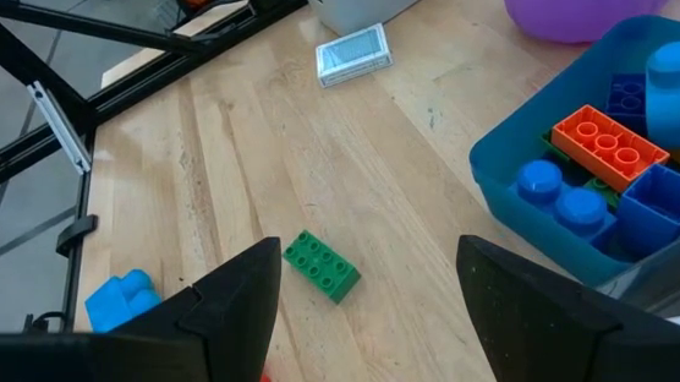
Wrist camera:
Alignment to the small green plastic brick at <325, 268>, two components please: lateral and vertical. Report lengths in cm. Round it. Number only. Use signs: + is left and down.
(+1, +12)
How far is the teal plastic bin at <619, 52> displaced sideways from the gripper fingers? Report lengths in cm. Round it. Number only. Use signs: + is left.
-22
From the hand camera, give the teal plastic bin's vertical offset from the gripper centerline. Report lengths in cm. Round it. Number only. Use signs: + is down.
-4
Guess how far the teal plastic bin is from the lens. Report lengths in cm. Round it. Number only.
31
